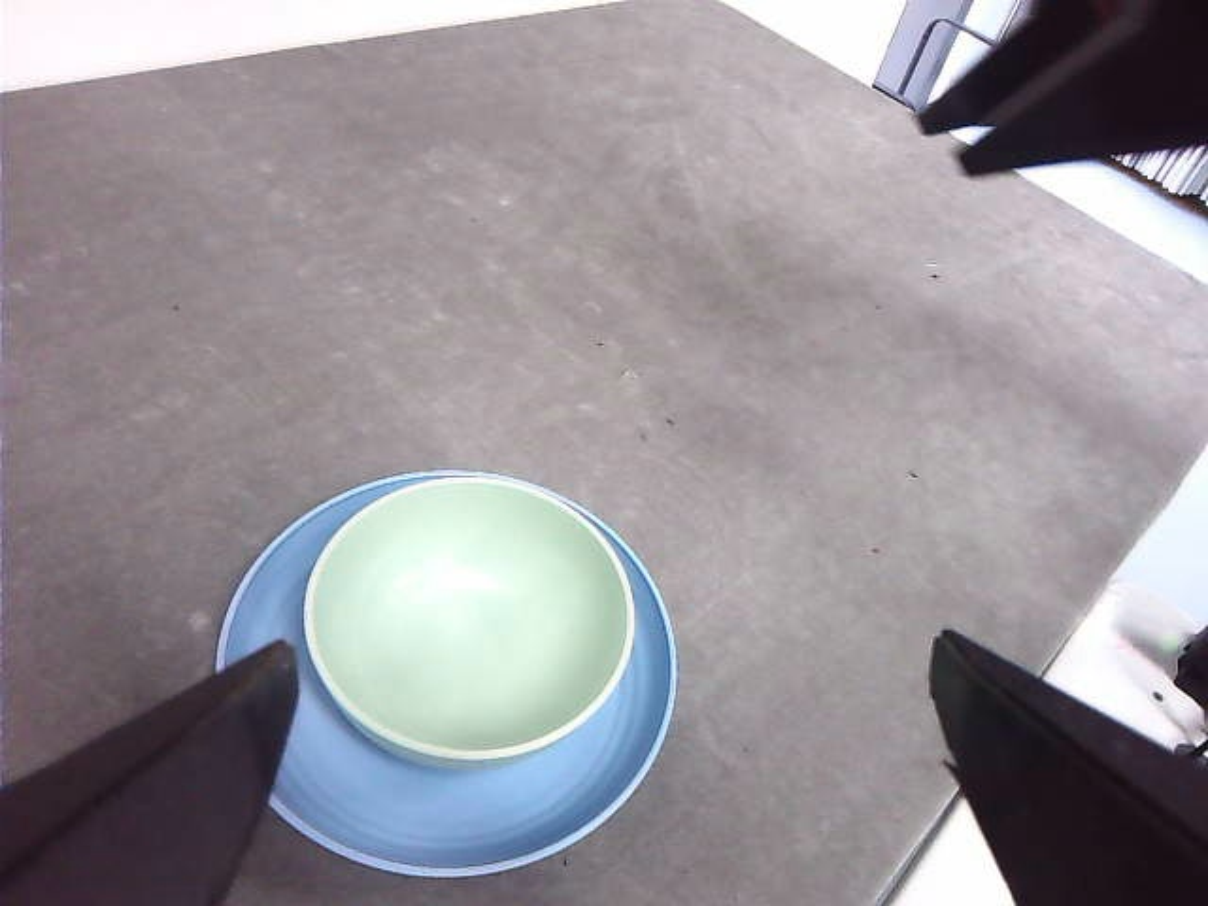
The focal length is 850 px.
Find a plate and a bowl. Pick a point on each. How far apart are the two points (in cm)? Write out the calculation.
Plate: pixel (642, 704), depth ~ 38.1 cm
Bowl: pixel (469, 612), depth ~ 41.4 cm
Gap across the image ~ 9.0 cm
Depth gap = 41.4 - 38.1 = 3.3 cm
Total distance = sqrt(gap across the image**2 + depth gap**2) = sqrt(9.0**2 + 3.3**2) = 9.6 cm
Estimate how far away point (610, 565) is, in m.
0.392
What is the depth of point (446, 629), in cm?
40.7
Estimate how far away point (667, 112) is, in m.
0.857
